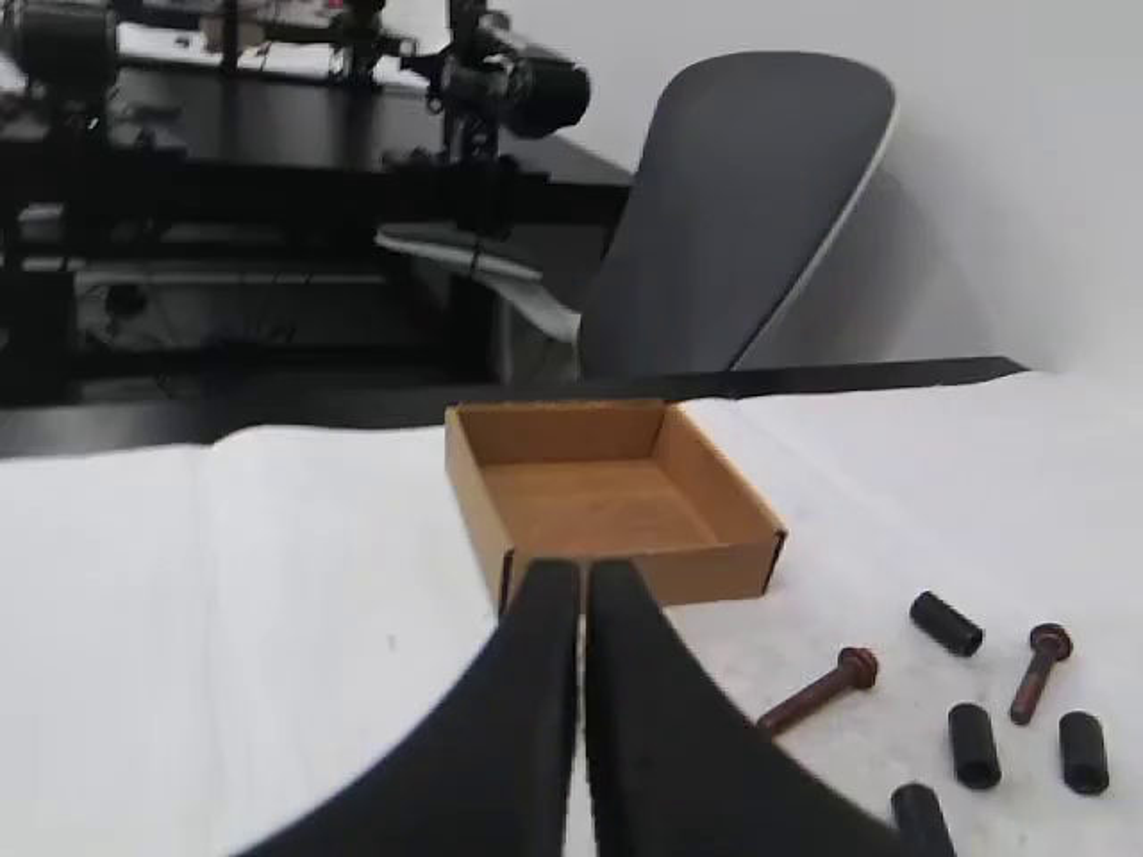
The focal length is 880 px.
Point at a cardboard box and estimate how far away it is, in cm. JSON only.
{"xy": [568, 481], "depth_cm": 54.3}
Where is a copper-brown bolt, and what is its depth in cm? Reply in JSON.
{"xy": [854, 670], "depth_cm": 40.9}
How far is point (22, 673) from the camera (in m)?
0.35
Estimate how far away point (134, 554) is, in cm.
42.7
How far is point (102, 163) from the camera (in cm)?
113.5
